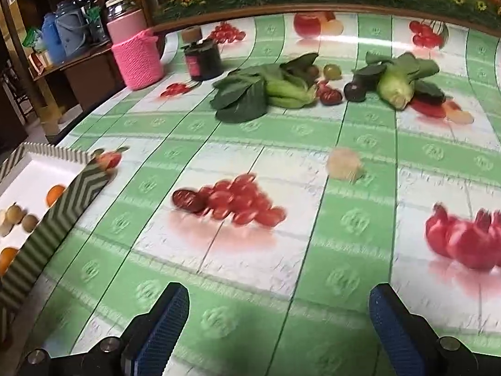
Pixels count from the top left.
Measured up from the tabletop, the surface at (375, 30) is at 5 cm.
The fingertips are 4 cm off the tabletop.
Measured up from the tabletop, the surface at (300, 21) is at 6 cm.
